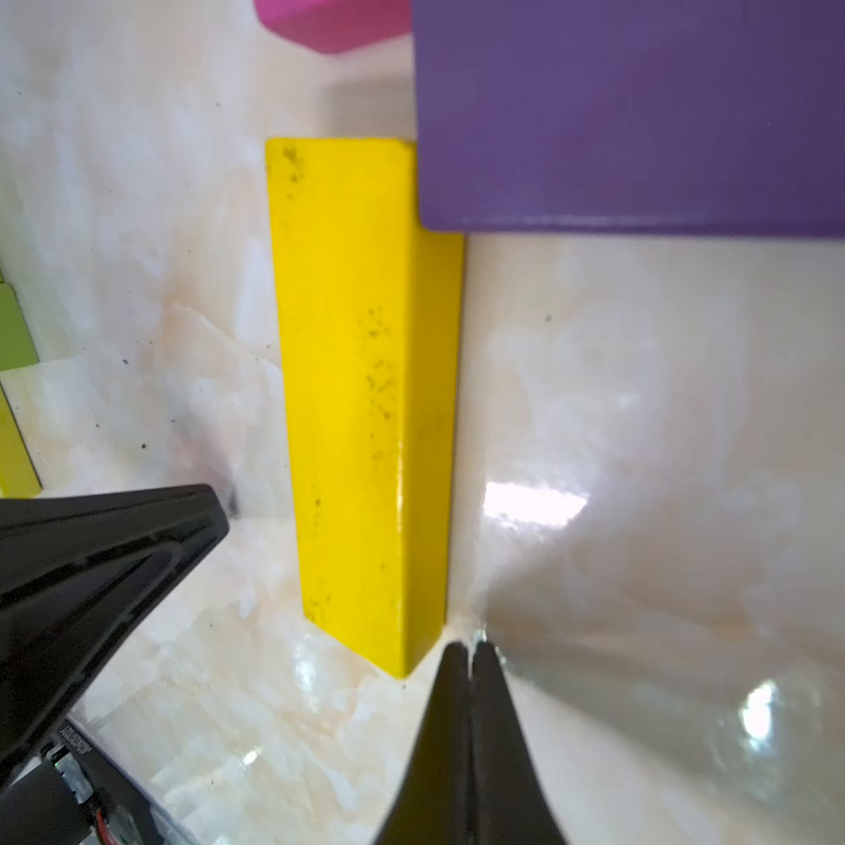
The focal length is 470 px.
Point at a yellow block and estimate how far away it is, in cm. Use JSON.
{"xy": [368, 274], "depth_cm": 6.8}
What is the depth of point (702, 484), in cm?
6.8
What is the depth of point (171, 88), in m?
0.103
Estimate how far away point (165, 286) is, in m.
0.126
